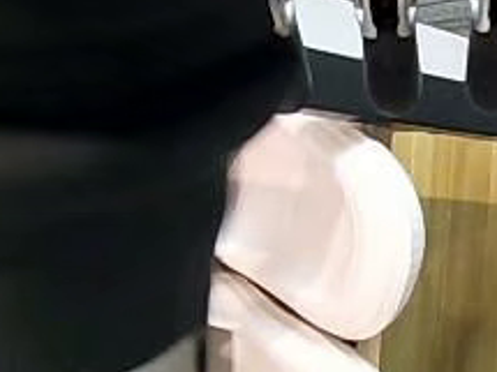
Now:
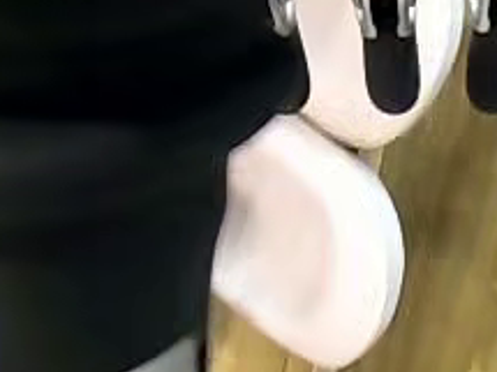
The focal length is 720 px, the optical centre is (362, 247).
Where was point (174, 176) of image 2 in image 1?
on the gripper
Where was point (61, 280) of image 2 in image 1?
on the gripper
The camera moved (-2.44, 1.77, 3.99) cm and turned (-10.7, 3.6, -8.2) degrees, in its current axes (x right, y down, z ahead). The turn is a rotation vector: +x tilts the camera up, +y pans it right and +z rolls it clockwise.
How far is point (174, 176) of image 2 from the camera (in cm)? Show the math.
In image 1: it moves with the camera, so can't triangulate
Depth by eye ≈ 5.4 cm
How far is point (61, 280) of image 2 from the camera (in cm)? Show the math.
In image 1: it moves with the camera, so can't triangulate
Depth by eye ≈ 5.3 cm
